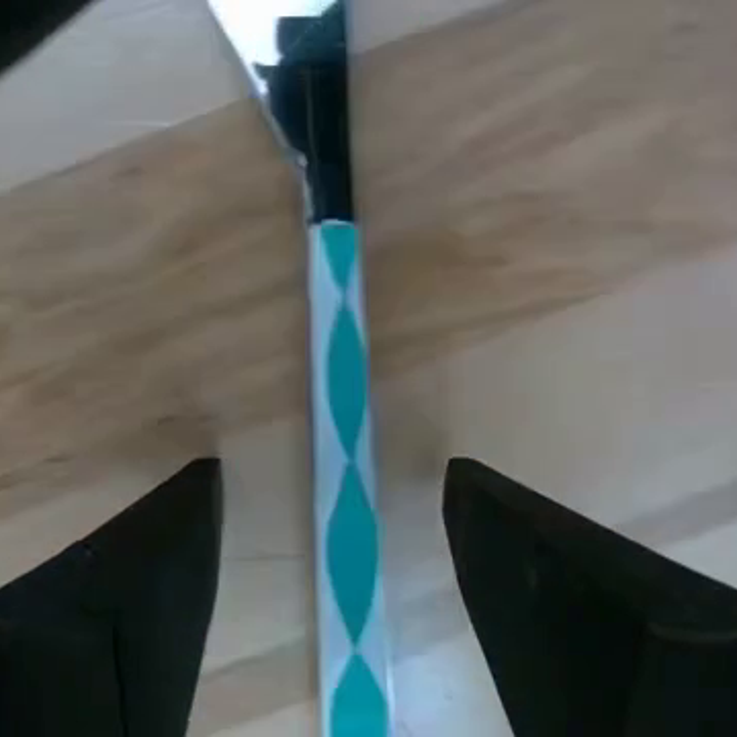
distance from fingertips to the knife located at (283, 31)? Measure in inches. Around 2.7 in, I'd say.
